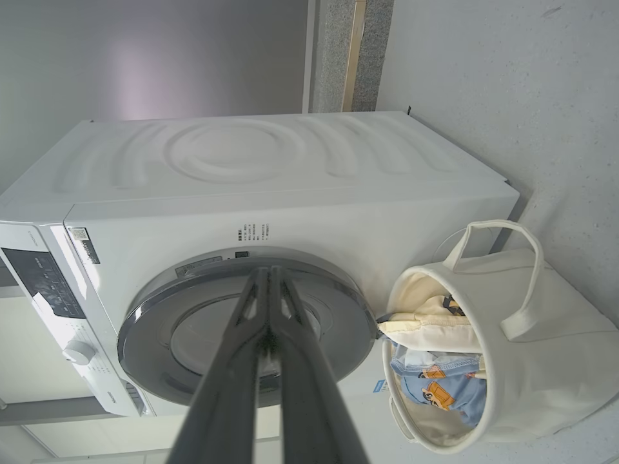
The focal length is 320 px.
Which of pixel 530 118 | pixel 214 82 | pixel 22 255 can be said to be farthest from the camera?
pixel 214 82

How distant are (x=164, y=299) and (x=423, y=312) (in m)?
0.42

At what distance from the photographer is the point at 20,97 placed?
3.390ft

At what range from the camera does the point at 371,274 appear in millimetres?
574

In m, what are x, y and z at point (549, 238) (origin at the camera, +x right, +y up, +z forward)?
(0.366, -0.010, 0.525)

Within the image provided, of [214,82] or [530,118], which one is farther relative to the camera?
[214,82]

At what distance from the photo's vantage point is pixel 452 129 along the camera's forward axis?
721 millimetres

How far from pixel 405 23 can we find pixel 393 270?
26.95 inches

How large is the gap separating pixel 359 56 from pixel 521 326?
85.1 centimetres

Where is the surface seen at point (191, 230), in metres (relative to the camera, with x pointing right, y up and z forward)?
(-0.170, 0.002, 0.440)

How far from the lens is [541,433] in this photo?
1.508ft

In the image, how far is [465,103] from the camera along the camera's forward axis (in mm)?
677

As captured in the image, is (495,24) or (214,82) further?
(214,82)

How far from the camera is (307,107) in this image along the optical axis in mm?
1271

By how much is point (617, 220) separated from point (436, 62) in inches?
19.63

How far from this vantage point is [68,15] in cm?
95.3

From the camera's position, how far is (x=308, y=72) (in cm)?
121.2

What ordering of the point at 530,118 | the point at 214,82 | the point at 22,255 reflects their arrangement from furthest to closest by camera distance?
the point at 214,82 > the point at 530,118 > the point at 22,255

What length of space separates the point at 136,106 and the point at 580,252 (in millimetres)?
1351

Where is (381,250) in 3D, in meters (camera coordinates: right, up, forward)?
(0.116, -0.031, 0.543)

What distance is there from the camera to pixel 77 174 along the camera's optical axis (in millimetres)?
489

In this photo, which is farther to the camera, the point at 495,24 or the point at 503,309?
the point at 495,24

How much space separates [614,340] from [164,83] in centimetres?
135.9
